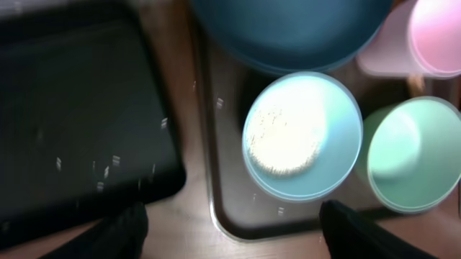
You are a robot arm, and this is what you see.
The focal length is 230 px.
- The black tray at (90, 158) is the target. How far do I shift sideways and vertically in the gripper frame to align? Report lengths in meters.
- Left 0.147 m, down 0.061 m
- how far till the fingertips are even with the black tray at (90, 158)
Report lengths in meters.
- 0.132 m
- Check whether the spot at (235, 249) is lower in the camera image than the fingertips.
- Yes
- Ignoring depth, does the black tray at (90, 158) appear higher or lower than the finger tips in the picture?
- Higher
